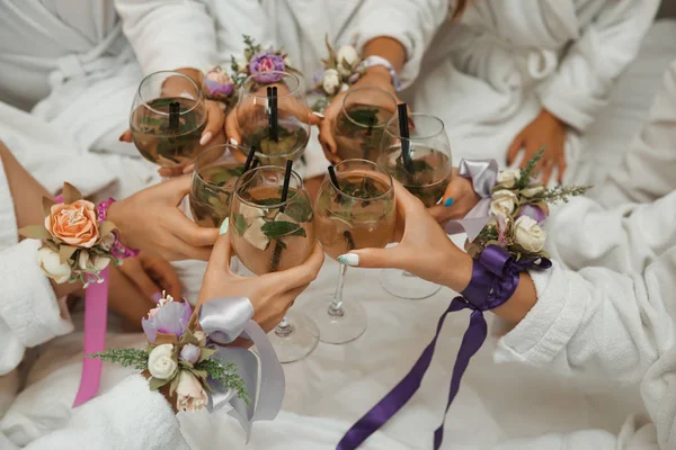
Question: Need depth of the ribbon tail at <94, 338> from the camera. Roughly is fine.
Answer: 1092 mm

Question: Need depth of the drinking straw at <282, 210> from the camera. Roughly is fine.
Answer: 871 mm

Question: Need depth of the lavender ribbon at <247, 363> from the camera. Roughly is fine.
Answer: 919 mm

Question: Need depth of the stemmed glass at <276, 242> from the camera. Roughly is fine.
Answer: 904 mm

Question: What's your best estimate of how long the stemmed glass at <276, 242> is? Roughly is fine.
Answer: 191 mm

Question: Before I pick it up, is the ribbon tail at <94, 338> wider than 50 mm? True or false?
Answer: False

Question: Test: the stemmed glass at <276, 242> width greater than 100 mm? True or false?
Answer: False

